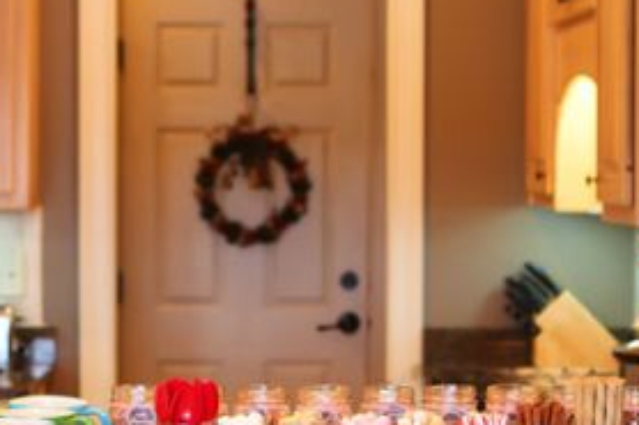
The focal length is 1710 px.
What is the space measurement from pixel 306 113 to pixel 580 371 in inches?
58.6

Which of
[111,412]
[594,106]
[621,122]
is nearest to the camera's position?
[111,412]

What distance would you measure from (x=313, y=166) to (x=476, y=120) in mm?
572

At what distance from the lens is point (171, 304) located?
5.69 meters

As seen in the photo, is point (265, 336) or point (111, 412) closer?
point (111, 412)

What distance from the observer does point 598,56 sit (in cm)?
444

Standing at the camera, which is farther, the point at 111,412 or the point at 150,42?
the point at 150,42

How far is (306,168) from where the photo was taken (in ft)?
18.7

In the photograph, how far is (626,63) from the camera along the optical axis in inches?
163

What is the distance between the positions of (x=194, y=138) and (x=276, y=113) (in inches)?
11.4

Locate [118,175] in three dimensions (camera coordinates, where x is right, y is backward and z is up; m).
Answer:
(-0.67, -5.64, 0.12)

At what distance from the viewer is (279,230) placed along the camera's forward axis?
5.68 metres

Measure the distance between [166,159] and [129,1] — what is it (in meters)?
0.54

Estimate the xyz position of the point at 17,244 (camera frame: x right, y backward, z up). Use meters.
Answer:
(-0.96, -5.40, -0.10)

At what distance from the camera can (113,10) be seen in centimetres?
540

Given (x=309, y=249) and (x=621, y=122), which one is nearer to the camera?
(x=621, y=122)

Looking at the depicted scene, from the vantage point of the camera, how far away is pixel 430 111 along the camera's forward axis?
5521 mm

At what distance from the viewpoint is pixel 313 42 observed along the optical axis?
18.7ft

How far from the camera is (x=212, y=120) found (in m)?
5.71

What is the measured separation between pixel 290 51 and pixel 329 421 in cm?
328

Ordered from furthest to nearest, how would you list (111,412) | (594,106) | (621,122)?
1. (594,106)
2. (621,122)
3. (111,412)

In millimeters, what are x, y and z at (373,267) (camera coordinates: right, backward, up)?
(179, -5674, -183)

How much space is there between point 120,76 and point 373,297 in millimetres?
1111
